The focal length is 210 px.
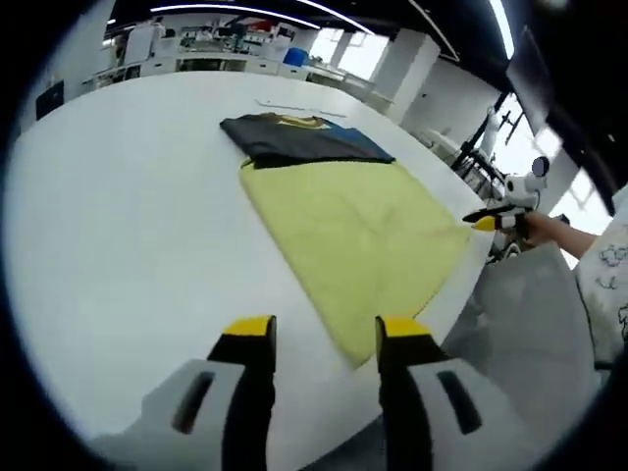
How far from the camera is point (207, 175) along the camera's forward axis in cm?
20.7

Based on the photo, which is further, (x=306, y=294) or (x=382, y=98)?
(x=382, y=98)

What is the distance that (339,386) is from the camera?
117 millimetres

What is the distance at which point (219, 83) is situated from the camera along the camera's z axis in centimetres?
49.8

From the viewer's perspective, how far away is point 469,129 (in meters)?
3.54

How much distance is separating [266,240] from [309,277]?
5.1cm

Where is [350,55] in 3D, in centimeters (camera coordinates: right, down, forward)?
(78.3, -504.9, 437.0)

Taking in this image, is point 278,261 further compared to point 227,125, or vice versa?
point 227,125

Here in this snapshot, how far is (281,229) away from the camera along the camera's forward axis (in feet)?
0.64

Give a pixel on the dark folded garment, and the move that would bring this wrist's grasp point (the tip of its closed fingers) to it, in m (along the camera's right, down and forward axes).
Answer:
(304,137), offset (-0.032, -0.215, 0.219)

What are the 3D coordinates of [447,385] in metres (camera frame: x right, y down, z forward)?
(0.042, 0.053, 0.045)

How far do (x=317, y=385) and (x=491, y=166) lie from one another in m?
1.03

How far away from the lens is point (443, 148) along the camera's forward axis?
2140mm

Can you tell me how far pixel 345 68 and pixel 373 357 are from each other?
21.626 feet

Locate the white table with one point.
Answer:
(128,227)

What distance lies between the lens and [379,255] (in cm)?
22.0

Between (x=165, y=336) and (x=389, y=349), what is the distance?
5.42 inches

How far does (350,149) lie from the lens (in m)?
0.38

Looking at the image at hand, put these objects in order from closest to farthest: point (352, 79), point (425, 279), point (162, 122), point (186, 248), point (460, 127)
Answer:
point (186, 248) < point (425, 279) < point (162, 122) < point (352, 79) < point (460, 127)
